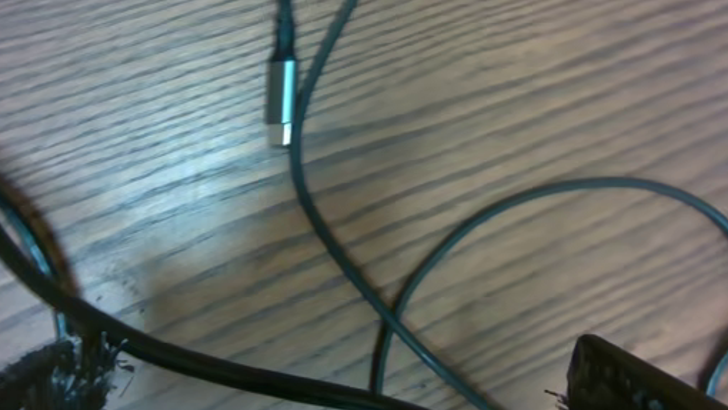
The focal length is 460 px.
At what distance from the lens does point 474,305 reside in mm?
174

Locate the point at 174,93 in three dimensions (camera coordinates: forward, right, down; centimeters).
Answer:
(15.0, -6.3, -3.7)

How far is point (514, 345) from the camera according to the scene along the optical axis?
178mm

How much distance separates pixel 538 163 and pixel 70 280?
16.9 cm

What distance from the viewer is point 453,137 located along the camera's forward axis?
6.71 inches

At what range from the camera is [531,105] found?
17.6 centimetres

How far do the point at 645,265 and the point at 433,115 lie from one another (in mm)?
105

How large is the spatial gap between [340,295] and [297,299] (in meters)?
0.015

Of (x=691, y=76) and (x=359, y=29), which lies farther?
(x=691, y=76)

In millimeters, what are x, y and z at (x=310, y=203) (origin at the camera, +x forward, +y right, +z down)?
(160, -19, -1)

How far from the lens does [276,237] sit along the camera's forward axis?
0.520 ft

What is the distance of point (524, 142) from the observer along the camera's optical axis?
0.176 m

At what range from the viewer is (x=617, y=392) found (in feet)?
0.266

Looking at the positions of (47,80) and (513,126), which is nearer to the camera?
(47,80)

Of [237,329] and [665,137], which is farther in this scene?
[665,137]

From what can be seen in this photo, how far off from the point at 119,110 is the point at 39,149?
1.08 inches

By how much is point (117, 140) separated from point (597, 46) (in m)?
0.180

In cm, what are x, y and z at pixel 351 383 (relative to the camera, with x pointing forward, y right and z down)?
(16.6, -0.4, 6.3)

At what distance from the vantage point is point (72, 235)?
0.145 meters

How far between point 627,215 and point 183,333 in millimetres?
172

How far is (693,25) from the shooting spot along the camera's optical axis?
0.190m
